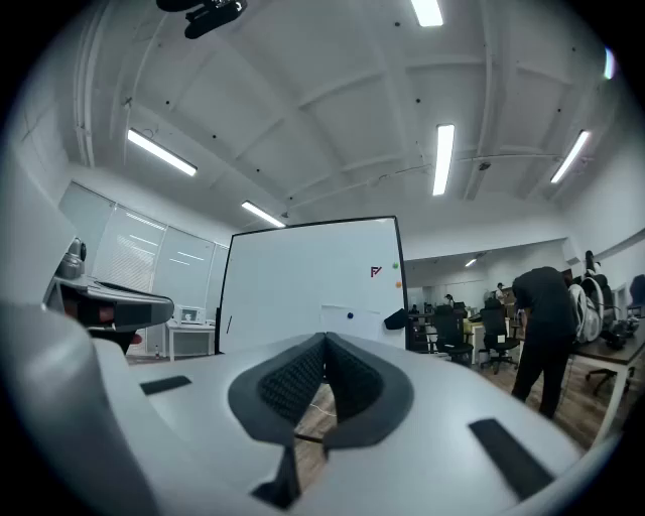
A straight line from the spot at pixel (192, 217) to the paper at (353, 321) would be 4.024 m long.
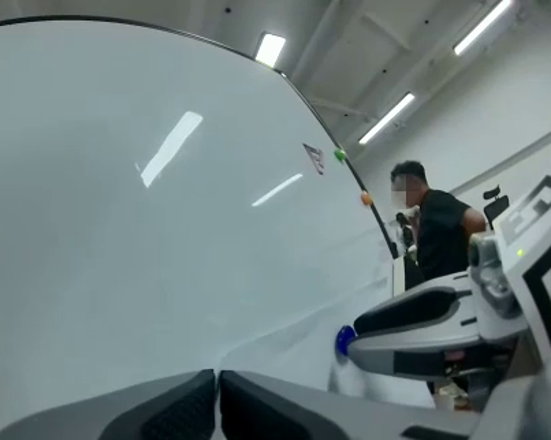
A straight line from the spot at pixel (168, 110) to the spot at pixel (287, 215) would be 0.151 m long.
